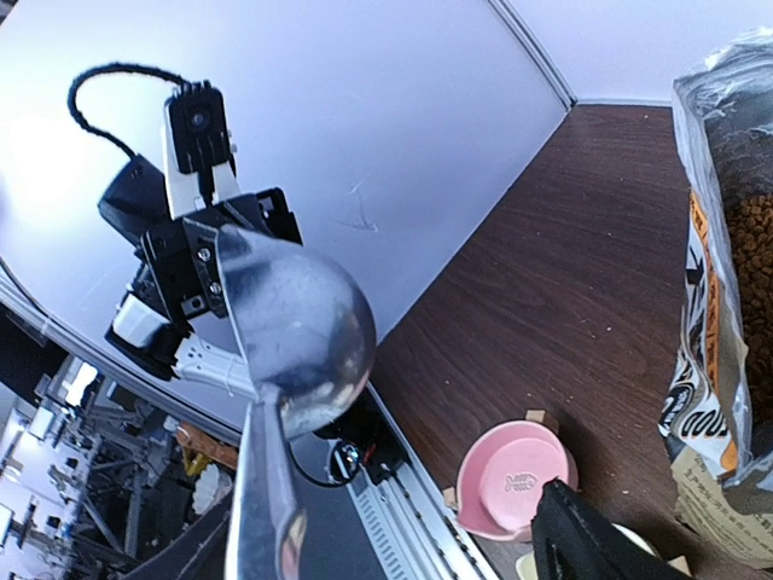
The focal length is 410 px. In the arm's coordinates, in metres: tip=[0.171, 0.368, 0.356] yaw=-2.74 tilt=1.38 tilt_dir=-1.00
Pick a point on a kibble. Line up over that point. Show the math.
Kibble: at (744, 242)
Spot straight below the gripper: (399, 507)
Error right in the picture ≈ 0.165 m
Error up in the picture ≈ 0.125 m
Picture right, in the arm's axes = (cos(yaw), sin(yaw)) = (cos(-2.74), sin(-2.74)) = (-0.920, -0.391)
Picture up, in the arm's axes = (-sin(yaw), cos(yaw)) = (0.391, -0.920)
Move = error right × picture right + error up × picture up = 0.165 × (-0.920, -0.391) + 0.125 × (0.391, -0.920) = (-0.103, -0.180) m
Goal = tip + move = (0.171, 0.368) + (-0.103, -0.180) = (0.068, 0.188) m
Length of the move = √((-0.103)² + (-0.180)²) = 0.207 m
Lined up already (within 0.02 m)? 0.207 ≥ 0.02, so no
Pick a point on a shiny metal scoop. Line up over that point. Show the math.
Shiny metal scoop: at (302, 317)
Spot straight below the gripper: (399, 507)
Error right in the picture ≈ -0.002 m
Error up in the picture ≈ 0.042 m
Picture right, in the arm's axes = (cos(yaw), sin(yaw)) = (cos(-2.74), sin(-2.74)) = (-0.920, -0.391)
Picture up, in the arm's axes = (-sin(yaw), cos(yaw)) = (0.391, -0.920)
Move = error right × picture right + error up × picture up = -0.002 × (-0.920, -0.391) + 0.042 × (0.391, -0.920) = (0.018, -0.038) m
Goal = tip + move = (0.171, 0.368) + (0.018, -0.038) = (0.189, 0.330) m
Length of the move = √(0.018² + (-0.038)²) = 0.042 m
Lined up already (within 0.02 m)? 0.042 ≥ 0.02, so no
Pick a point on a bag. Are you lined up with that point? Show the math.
Bag: at (715, 425)
Spot straight below the gripper: (399, 507)
Error right in the picture ≈ 0.084 m
Error up in the picture ≈ 0.034 m
Picture right, in the arm's axes = (cos(yaw), sin(yaw)) = (cos(-2.74), sin(-2.74)) = (-0.920, -0.391)
Picture up, in the arm's axes = (-sin(yaw), cos(yaw)) = (0.391, -0.920)
Move = error right × picture right + error up × picture up = 0.084 × (-0.920, -0.391) + 0.034 × (0.391, -0.920) = (-0.064, -0.064) m
Goal = tip + move = (0.171, 0.368) + (-0.064, -0.064) = (0.107, 0.304) m
Length of the move = √((-0.064)² + (-0.064)²) = 0.091 m
Lined up (within 0.02 m)? 0.091 ≥ 0.02, so no
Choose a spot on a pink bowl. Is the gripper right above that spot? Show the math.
Pink bowl: at (505, 470)
Spot straight below the gripper: (399, 507)
Error right in the picture ≈ -0.117 m, ignoring height (the point only appears right of the landing spot because of the viewpoint)
Error up in the picture ≈ 0.157 m
Picture right, in the arm's axes = (cos(yaw), sin(yaw)) = (cos(-2.74), sin(-2.74)) = (-0.920, -0.391)
Picture up, in the arm's axes = (-sin(yaw), cos(yaw)) = (0.391, -0.920)
Move = error right × picture right + error up × picture up = -0.117 × (-0.920, -0.391) + 0.157 × (0.391, -0.920) = (0.169, -0.099) m
Goal = tip + move = (0.171, 0.368) + (0.169, -0.099) = (0.340, 0.269) m
Length of the move = √(0.169² + (-0.099)²) = 0.196 m
Lined up (within 0.02 m)? 0.196 ≥ 0.02, so no
